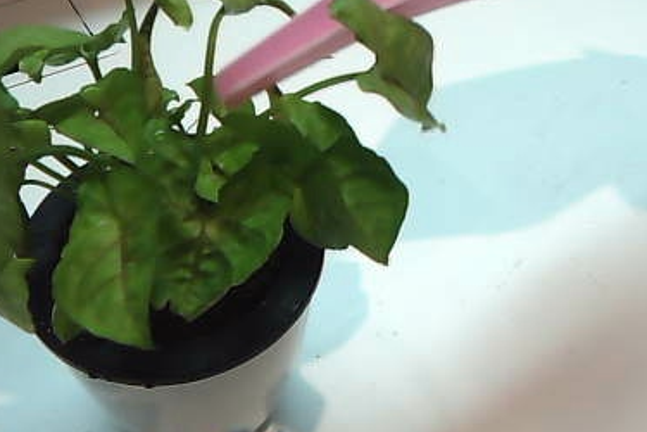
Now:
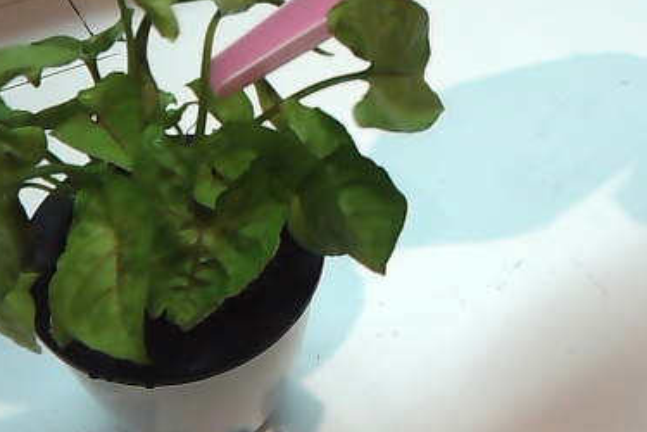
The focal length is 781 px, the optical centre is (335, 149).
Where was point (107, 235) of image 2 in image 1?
[111, 226]
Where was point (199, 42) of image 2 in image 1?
[202, 39]
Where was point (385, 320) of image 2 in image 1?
[386, 318]
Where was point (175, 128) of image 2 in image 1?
[177, 125]
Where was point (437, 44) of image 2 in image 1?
[441, 46]
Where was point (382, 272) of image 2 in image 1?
[384, 262]
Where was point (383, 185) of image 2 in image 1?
[384, 174]
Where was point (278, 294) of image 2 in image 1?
[280, 289]
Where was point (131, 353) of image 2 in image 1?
[136, 339]
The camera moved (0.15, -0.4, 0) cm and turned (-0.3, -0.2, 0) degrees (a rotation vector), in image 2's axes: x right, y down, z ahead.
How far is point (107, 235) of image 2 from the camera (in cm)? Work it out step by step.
Same point in image 1: (111, 226)
Lens distortion: small
Corrected for the turn = (111, 226) rotated by (0.3, 0.2, 0) degrees = (114, 222)
Shift in y = 222 − 235 = -13 px
Pixels from centre = 222 − 149 = 73 px
Depth = (focal length × move down − pixels from centre × move ahead) / shift = (781 × (-0.4) − 73 × 0) / (-13) = (-312.4 − 0) / (-13) = -312.4 / (-13) = 24.0 cm
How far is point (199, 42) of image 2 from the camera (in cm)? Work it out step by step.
Same point in image 1: (202, 39)
Lens distortion: small
Corrected for the turn = (202, 39) rotated by (0.3, 0.2, 0) degrees = (205, 35)
Shift in y = 35 − 42 = -7 px, too small to triangulate
Estimated depth ≈ 64.7 cm
